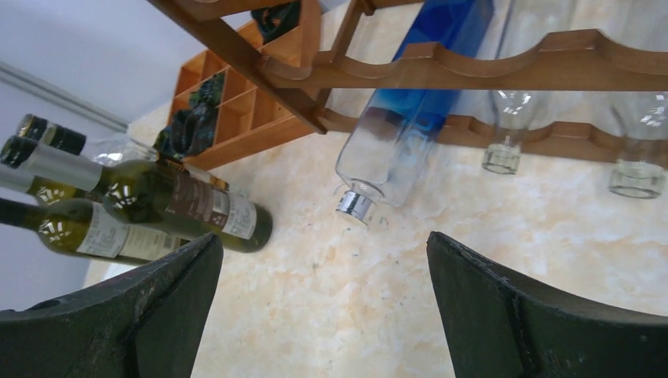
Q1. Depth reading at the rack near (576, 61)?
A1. About 194 mm from the camera.

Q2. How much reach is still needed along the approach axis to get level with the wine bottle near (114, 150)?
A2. Still 207 mm.

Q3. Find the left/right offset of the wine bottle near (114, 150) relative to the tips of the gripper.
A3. It comes to 248 mm left.

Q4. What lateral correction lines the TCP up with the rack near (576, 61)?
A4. Maybe 144 mm right.

